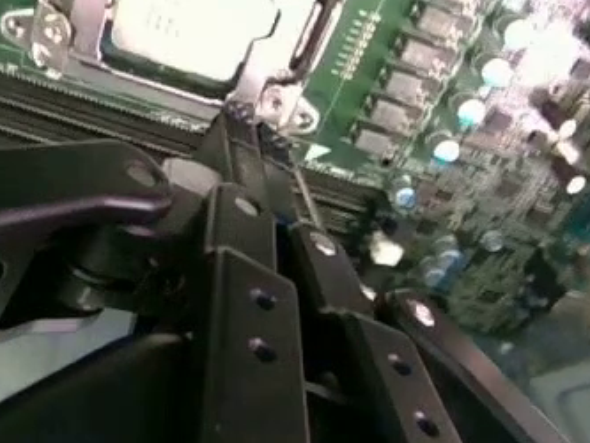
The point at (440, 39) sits 8.4 in from the camera.
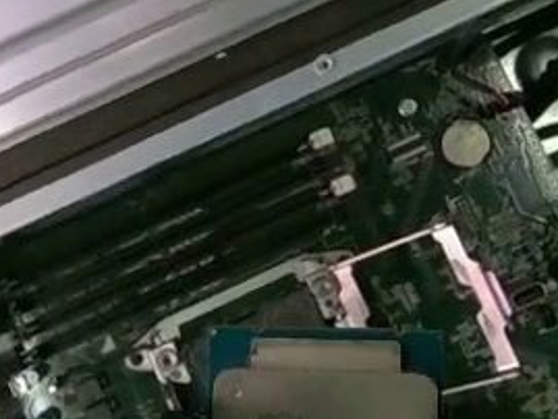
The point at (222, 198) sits 13.5 in from the camera.
